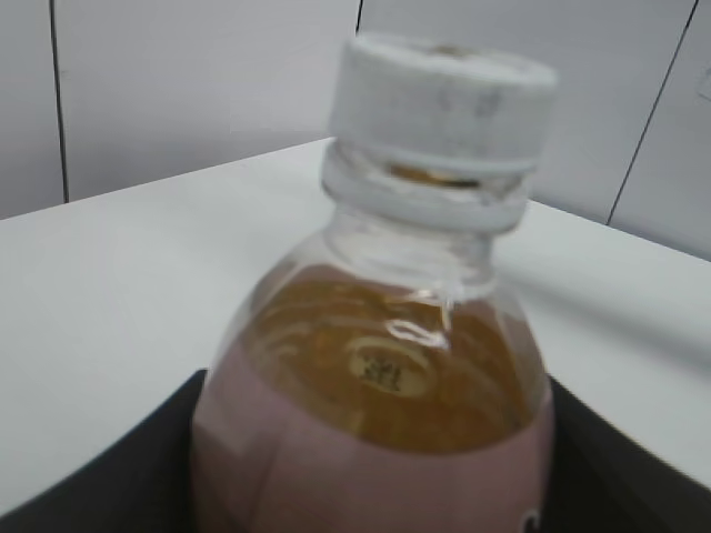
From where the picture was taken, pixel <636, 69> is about 61.3 centimetres away.
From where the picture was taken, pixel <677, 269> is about 58.0 centimetres away.
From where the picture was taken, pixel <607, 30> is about 61.5 centimetres away.
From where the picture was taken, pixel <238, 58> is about 66.2 centimetres away.
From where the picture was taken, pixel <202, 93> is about 64.6 centimetres away.
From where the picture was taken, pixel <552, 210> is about 67.7 centimetres away.
